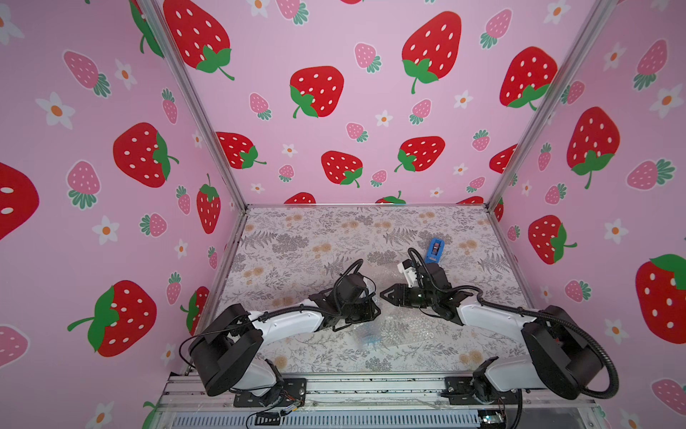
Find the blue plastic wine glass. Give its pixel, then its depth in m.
(368, 336), 0.782 m
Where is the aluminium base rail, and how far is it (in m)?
(332, 400), 0.745 m
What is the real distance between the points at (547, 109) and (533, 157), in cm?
17.5
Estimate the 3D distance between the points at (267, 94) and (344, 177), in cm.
43.5
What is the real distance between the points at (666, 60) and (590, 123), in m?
0.198
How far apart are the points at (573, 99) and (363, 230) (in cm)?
83.3
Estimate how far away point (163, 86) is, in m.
0.767
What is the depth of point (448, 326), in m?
0.876
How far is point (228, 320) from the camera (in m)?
0.461
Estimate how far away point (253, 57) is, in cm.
80.6
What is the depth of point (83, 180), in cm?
53.5
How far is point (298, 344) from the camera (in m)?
0.847
